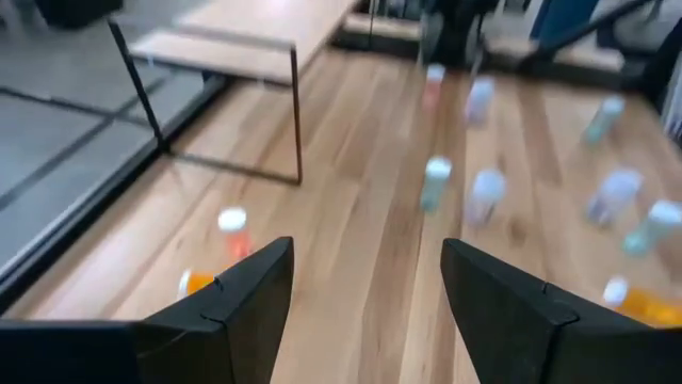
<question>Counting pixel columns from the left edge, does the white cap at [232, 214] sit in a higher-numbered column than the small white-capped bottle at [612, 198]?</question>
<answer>no</answer>
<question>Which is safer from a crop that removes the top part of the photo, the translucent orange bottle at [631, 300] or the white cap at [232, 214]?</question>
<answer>the translucent orange bottle</answer>
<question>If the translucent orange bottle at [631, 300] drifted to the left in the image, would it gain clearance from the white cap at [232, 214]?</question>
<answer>no</answer>
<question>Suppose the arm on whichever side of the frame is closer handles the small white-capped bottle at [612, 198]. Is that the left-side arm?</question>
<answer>no</answer>
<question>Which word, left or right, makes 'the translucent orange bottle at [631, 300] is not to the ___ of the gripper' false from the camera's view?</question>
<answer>right</answer>
